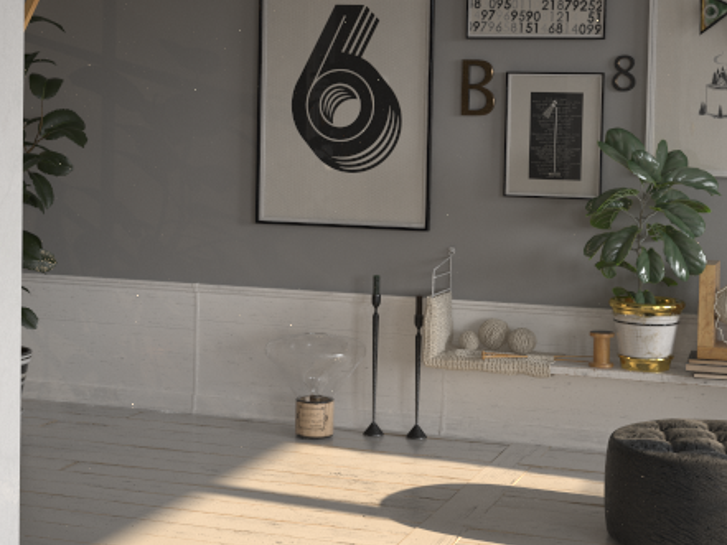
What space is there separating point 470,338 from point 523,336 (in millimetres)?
234

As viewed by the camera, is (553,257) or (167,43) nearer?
(553,257)

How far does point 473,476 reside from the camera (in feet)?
18.5

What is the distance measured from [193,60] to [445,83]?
120 cm

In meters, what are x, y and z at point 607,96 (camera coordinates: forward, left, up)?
(6.00, -1.01, 0.73)

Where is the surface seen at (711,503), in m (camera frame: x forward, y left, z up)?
(4.48, -1.06, -0.70)

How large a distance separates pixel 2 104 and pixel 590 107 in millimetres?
4073

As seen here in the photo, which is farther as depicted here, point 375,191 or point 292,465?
point 375,191

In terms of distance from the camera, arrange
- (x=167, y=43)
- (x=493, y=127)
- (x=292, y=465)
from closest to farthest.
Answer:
(x=292, y=465) → (x=493, y=127) → (x=167, y=43)

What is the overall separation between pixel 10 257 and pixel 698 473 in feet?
9.13

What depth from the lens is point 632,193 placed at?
562 centimetres

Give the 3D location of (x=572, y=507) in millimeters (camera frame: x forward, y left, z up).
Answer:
(5245, -746, -836)

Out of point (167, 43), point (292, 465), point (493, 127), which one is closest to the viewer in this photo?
point (292, 465)

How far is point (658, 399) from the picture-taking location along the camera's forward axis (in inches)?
238

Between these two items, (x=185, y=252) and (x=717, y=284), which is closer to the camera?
(x=717, y=284)

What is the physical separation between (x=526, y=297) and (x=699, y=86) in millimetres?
1141

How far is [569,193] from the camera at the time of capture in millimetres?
6067

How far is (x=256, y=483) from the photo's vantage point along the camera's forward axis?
550cm

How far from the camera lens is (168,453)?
5952 millimetres

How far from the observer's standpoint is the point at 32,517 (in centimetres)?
499

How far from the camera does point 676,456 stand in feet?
15.0

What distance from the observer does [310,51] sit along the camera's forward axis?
6387 millimetres

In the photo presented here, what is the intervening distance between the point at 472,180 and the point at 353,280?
0.70 meters
